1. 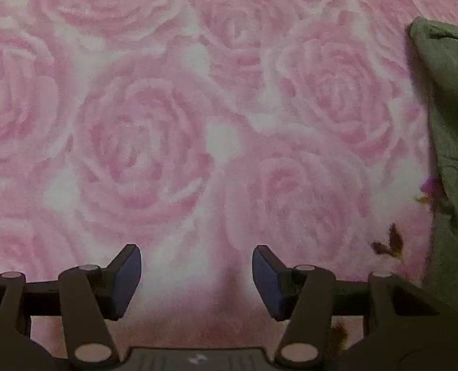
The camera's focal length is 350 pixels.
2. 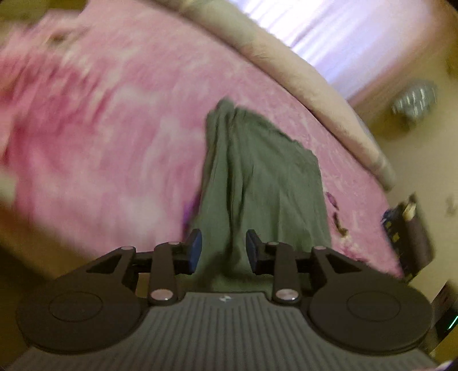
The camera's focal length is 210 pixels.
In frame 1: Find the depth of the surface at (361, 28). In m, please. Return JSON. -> {"estimate_m": 0.279}
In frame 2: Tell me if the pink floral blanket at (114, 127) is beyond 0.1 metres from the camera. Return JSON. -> {"estimate": true}
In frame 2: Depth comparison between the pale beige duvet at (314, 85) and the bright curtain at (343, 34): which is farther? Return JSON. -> {"estimate": "bright curtain"}
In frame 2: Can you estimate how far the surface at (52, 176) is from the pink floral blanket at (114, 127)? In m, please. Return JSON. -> {"estimate_m": 0.084}
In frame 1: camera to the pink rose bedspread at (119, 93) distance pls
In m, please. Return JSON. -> {"estimate_m": 0.215}
